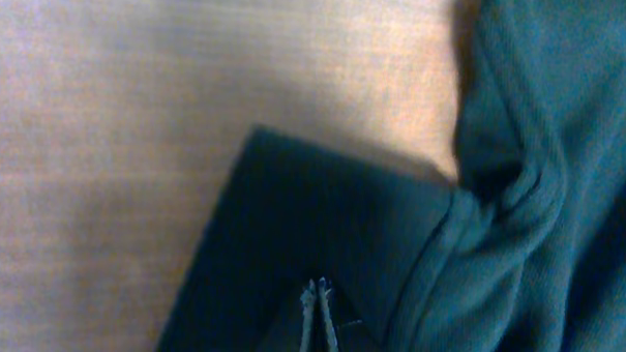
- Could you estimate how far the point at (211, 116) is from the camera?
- Close to 10.4 cm.
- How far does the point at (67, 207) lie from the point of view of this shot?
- About 9.1 cm.
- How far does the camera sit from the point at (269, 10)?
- The point at (269, 10) sits about 11.4 cm away.
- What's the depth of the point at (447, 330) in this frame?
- I'd say 11.6 cm.
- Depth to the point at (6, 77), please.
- 9.2 cm from the camera.
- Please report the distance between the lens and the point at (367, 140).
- Depth: 11.6 cm.
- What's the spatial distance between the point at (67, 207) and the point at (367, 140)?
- My estimate is 9.2 cm.
